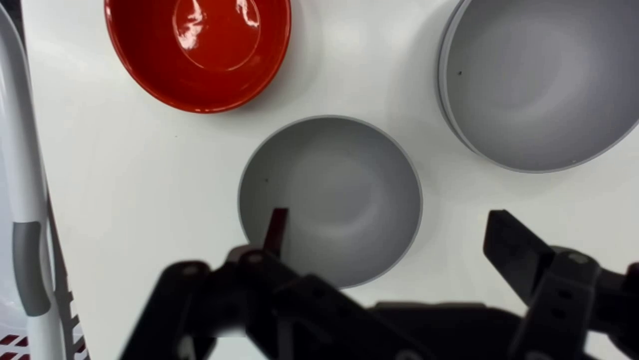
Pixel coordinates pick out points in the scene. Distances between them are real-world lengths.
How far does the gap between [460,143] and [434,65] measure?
0.08 m

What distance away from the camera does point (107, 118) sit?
0.40m

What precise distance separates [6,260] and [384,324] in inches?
31.73

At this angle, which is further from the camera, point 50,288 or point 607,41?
point 50,288

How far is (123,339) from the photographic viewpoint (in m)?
0.48

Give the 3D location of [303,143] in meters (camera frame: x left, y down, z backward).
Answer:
(0.019, -0.039, -0.376)

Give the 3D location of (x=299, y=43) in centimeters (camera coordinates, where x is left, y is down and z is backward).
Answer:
(2.2, -13.8, -36.5)

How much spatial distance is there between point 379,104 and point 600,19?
0.667 feet

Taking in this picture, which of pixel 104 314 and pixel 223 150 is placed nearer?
pixel 223 150

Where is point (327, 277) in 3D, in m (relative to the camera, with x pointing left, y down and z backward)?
(-0.006, 0.099, -0.379)

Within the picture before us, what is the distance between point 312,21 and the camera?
35.8 centimetres

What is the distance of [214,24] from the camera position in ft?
1.20

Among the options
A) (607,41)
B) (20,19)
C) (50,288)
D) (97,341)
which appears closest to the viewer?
(607,41)

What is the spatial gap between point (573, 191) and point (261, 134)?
1.104 feet

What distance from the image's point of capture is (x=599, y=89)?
31.7 centimetres

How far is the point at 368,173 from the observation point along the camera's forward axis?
15.51 inches

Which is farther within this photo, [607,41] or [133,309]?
[133,309]

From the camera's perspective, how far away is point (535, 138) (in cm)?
34.7

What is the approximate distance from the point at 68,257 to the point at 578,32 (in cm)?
60.0

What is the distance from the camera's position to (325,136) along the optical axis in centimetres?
37.1

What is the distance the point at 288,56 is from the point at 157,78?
127mm

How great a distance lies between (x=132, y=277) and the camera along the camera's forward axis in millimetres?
450

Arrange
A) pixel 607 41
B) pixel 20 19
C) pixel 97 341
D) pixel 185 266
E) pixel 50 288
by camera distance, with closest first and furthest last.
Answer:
pixel 185 266
pixel 607 41
pixel 20 19
pixel 50 288
pixel 97 341
